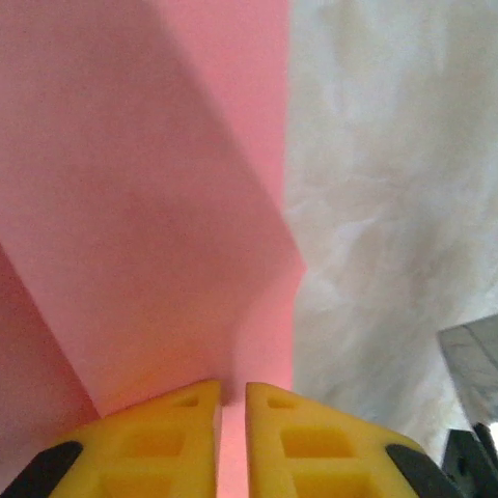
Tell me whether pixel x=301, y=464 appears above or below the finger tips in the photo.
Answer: below
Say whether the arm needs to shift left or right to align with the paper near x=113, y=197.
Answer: left
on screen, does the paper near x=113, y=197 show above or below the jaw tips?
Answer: above
